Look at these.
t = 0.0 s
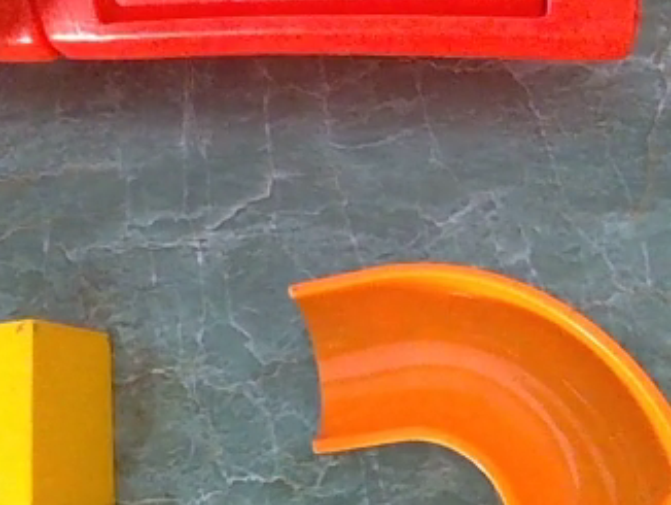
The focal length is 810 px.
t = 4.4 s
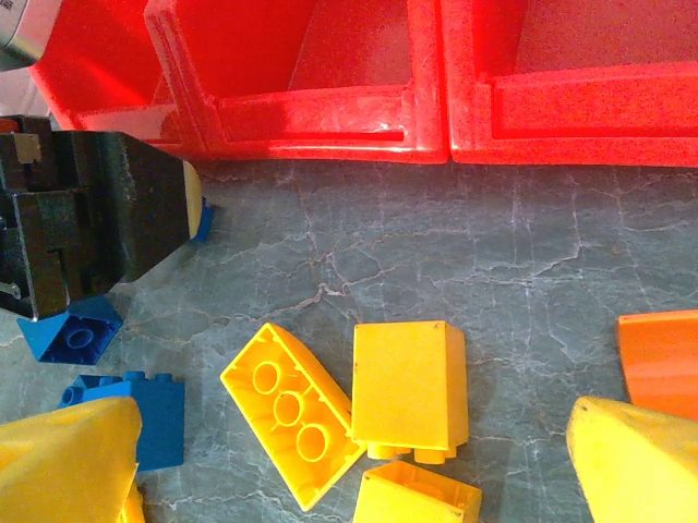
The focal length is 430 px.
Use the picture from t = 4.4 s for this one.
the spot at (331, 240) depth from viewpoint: 201 mm
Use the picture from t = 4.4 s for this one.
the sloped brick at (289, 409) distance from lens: 164 mm
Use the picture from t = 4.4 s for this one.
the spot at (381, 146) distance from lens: 163 mm
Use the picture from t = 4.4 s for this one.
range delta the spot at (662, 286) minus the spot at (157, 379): -66 mm
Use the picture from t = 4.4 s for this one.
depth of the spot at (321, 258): 201 mm
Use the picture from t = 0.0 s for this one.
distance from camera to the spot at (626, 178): 166 mm
